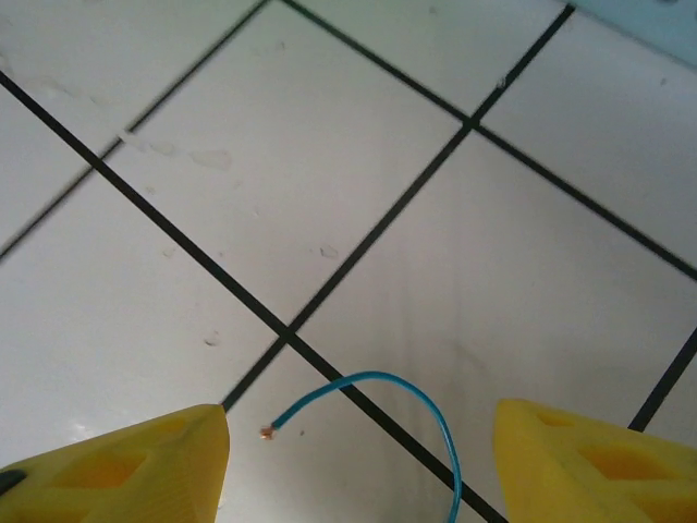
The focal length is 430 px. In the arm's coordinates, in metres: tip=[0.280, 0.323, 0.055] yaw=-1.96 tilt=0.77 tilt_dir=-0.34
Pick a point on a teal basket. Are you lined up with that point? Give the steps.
Teal basket: pixel (664, 24)
Where the gripper would land if lowered straight down: (364, 417)
Offset right in the picture ≈ 0.107 m
Offset up in the picture ≈ 0.126 m
Picture right, in the arm's axes = (cos(yaw), sin(yaw)) = (cos(-1.96), sin(-1.96)) = (-0.379, -0.925)
Picture up, in the arm's axes = (-sin(yaw), cos(yaw)) = (0.925, -0.379)
Move = offset right * picture right + offset up * picture up = 0.107 * (-0.379, -0.925) + 0.126 * (0.925, -0.379) = (0.076, -0.147) m
Target = tip + move = (0.280, 0.323) + (0.076, -0.147) = (0.356, 0.176) m
Length of the move = sqrt(0.076^2 + (-0.147)^2) = 0.165 m
Lined up (within 0.02 m)? 0.165 >= 0.02, so no
